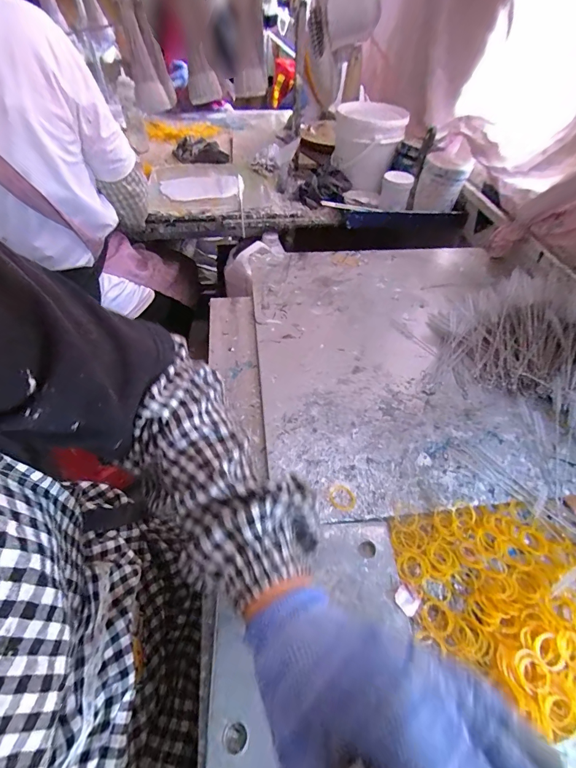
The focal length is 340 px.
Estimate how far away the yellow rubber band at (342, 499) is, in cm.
41.4
